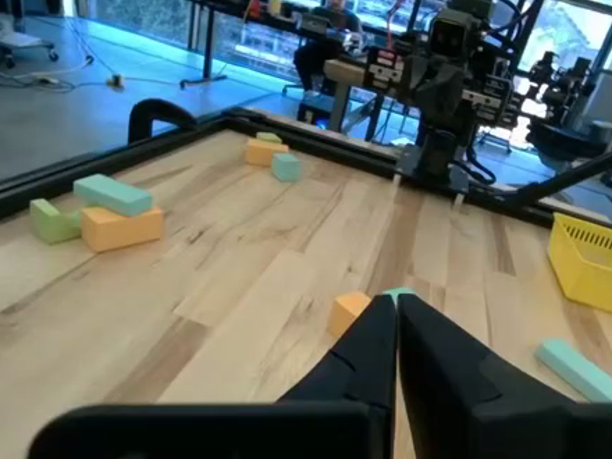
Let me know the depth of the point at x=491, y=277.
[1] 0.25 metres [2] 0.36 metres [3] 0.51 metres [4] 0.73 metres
3
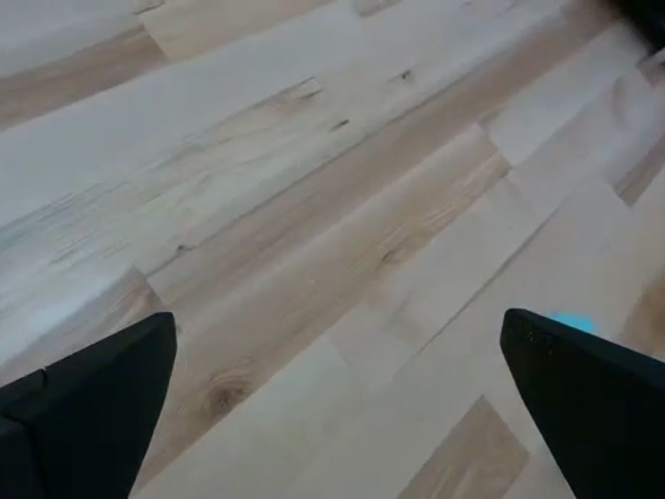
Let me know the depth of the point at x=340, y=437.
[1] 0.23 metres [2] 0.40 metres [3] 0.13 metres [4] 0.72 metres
1
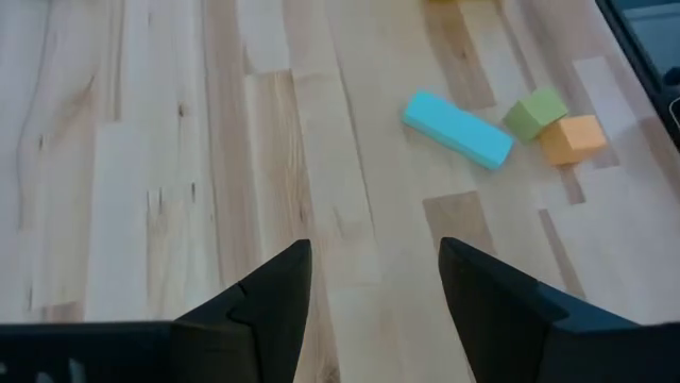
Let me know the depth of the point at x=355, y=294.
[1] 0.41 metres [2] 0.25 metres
2
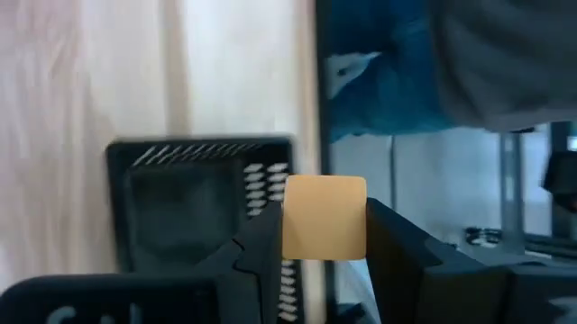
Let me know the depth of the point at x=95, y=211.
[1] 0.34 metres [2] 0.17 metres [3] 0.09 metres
2
